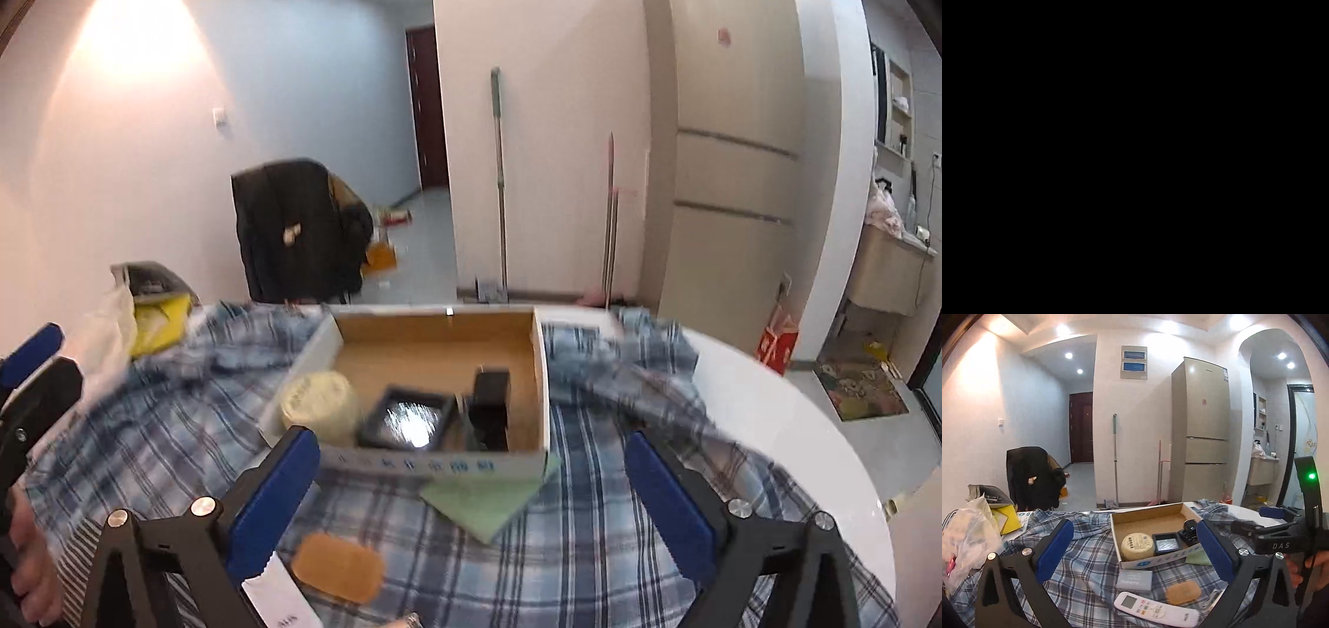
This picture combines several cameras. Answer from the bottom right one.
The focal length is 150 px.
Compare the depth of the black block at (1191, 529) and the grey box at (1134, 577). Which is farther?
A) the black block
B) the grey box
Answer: A) the black block
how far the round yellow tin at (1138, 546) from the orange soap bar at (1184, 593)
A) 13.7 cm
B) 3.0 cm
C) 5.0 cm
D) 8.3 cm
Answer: A) 13.7 cm
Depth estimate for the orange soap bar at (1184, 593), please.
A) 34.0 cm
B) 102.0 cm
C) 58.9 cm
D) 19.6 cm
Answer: D) 19.6 cm
